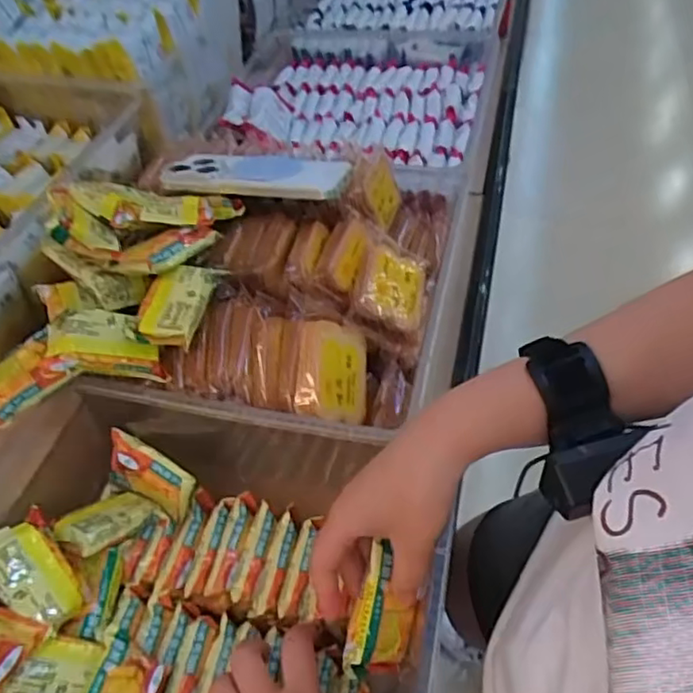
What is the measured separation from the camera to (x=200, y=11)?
66.3 cm

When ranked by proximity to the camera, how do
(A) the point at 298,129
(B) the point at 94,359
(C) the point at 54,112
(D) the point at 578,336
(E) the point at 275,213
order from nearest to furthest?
(D) the point at 578,336, (B) the point at 94,359, (E) the point at 275,213, (C) the point at 54,112, (A) the point at 298,129

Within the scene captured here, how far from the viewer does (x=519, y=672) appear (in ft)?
1.06

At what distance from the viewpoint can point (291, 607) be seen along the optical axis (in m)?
0.45

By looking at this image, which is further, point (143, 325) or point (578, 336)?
point (143, 325)

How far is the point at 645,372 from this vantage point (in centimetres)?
34.3

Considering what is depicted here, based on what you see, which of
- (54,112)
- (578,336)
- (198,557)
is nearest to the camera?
(578,336)

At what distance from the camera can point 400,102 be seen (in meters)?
0.78

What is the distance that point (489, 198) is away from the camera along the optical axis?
82.1 centimetres

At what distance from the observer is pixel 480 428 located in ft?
1.15

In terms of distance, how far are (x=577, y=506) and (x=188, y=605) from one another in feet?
0.94

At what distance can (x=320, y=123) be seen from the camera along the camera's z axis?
0.73 meters

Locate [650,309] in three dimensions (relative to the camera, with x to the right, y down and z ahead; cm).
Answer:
(17.2, -2.1, 35.1)

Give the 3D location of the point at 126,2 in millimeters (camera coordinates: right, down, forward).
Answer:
(-218, -341, 617)

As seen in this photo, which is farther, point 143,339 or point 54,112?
point 54,112

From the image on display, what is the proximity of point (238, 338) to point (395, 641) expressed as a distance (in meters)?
0.23

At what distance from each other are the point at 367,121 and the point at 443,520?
0.53 metres

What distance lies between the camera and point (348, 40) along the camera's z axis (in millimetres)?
850

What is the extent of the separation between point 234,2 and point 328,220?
414mm

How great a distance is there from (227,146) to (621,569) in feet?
1.70

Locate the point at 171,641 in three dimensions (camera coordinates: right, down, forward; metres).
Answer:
(-0.121, 0.204, 0.432)

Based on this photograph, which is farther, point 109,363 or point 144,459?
point 144,459

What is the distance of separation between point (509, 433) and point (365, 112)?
0.53 meters
